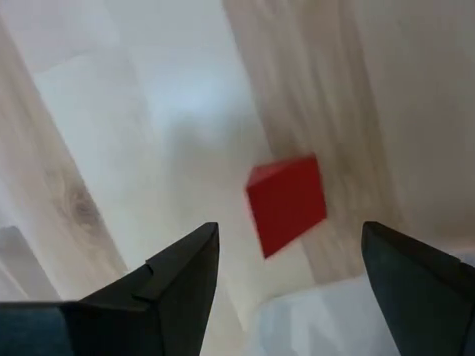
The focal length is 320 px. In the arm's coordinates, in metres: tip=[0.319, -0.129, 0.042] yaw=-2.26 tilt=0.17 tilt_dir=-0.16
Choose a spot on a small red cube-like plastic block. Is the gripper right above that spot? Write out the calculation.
Small red cube-like plastic block: pixel (284, 192)
Spot straight below the gripper: (290, 222)
Gap right in the picture ≈ -0.003 m
Gap up in the picture ≈ 0.011 m
Picture right, in the arm's axes = (cos(yaw), sin(yaw)) = (cos(-2.26), sin(-2.26)) = (-0.636, -0.772)
Picture up, in the arm's axes = (-sin(yaw), cos(yaw)) = (0.772, -0.636)
Move = gap right × picture right + gap up × picture up = -0.003 × (-0.636, -0.772) + 0.011 × (0.772, -0.636) = (0.010, -0.005) m
Goal = tip + move = (0.319, -0.129) + (0.010, -0.005) = (0.329, -0.134) m
Length of the move = √(0.010² + (-0.005)²) = 0.011 m
Lined up (within 0.02 m)? 0.011 < 0.02, so yes
